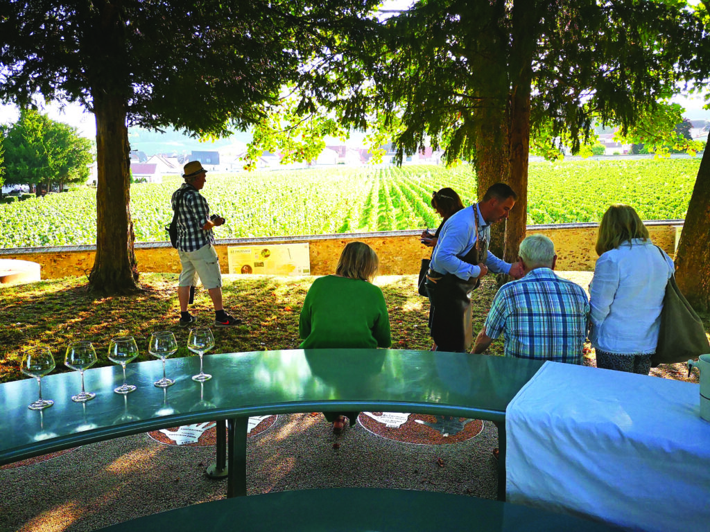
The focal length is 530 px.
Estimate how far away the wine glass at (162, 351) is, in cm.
228.9
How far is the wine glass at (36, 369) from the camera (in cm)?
209.0
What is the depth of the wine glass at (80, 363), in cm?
218.0
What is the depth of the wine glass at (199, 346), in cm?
239.6
